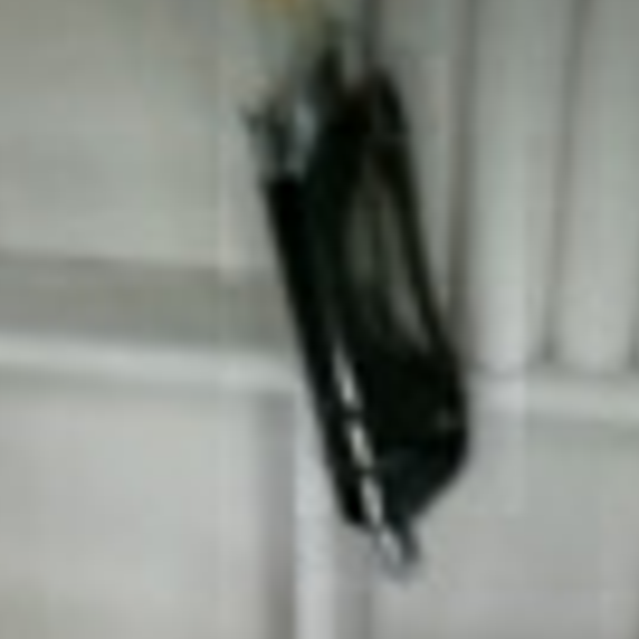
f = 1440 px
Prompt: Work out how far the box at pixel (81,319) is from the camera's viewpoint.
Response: Close to 16.5cm.

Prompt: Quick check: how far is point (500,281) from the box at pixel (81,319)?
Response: roughly 4.8cm

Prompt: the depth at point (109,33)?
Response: About 15.8cm from the camera.

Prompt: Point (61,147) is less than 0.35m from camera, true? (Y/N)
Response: Y

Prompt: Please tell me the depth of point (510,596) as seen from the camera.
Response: 19.5cm, roughly.

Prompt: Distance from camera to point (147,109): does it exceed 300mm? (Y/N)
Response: N

